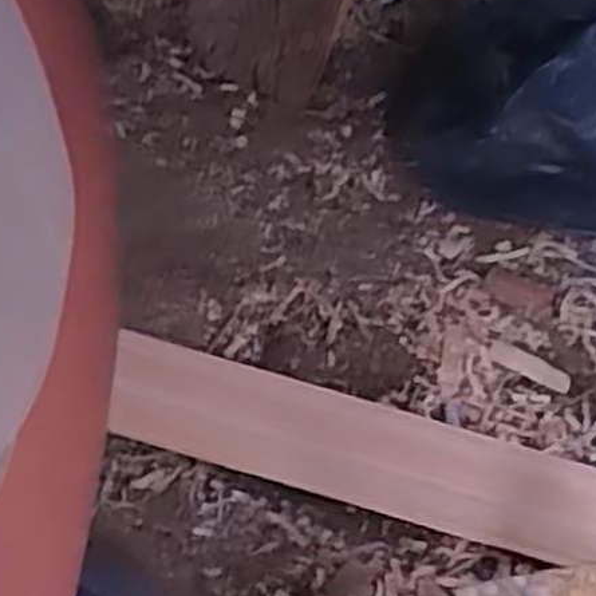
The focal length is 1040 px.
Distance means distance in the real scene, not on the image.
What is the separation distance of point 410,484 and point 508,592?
0.136 metres

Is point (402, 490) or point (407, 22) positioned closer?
point (402, 490)

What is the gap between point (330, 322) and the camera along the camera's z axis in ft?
1.915

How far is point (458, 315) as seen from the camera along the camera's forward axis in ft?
1.917

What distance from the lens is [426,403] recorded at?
22.22 inches

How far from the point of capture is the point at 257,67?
0.675m

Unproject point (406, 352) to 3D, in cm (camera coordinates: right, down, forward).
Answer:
(6.0, 3.1, 57.4)

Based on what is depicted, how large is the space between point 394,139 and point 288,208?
82 millimetres

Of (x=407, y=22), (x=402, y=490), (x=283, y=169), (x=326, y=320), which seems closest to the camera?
(x=402, y=490)

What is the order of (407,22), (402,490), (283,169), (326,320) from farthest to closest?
(407,22)
(283,169)
(326,320)
(402,490)

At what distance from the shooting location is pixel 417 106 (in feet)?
2.141

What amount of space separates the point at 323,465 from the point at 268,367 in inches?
2.66

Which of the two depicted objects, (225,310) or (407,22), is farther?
(407,22)

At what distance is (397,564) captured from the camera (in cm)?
52.2

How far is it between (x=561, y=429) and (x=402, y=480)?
3.70 inches

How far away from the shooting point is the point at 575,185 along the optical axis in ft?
1.990

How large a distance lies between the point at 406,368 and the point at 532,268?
0.097m

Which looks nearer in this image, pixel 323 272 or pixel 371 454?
pixel 371 454

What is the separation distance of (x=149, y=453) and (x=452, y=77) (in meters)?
0.290

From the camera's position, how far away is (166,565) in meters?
0.526

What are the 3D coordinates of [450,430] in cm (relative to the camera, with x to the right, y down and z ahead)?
(8.1, 7.0, 54.1)

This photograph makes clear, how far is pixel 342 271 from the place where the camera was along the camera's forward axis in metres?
0.606

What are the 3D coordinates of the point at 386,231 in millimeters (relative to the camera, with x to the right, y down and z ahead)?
(53, -40, 620)
